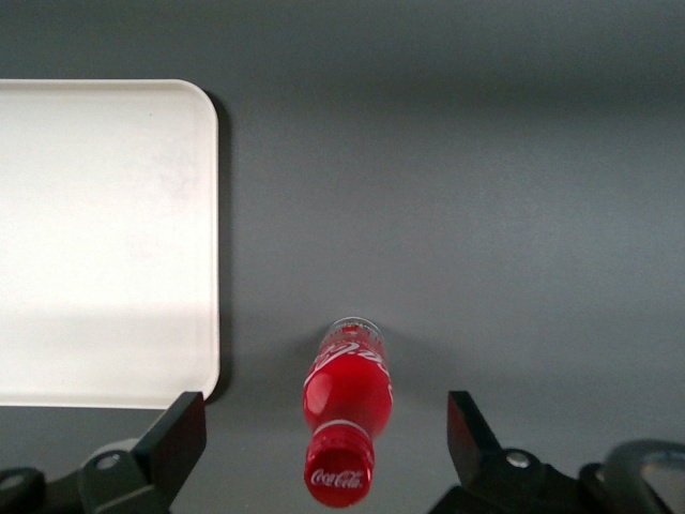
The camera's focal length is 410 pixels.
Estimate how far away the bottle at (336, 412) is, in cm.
21.5
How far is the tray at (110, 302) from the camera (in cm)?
34.1
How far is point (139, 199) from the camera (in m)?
0.338
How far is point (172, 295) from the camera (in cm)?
34.1
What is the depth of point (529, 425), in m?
0.343
